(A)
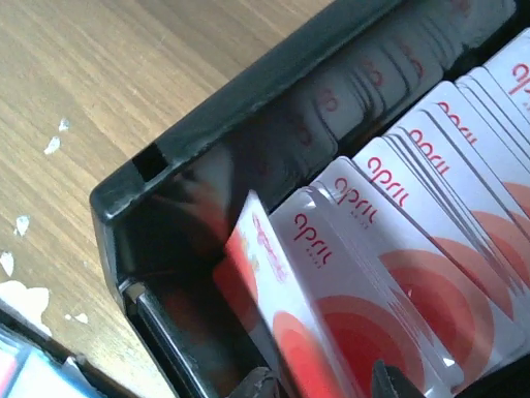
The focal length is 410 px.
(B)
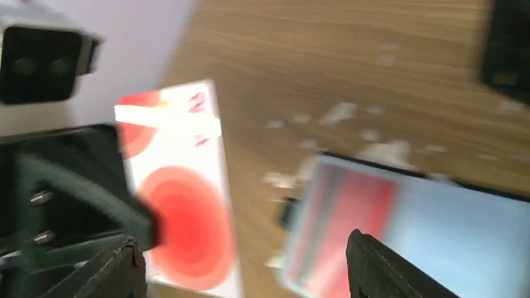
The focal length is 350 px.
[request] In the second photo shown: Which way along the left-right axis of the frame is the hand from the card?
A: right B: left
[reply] A
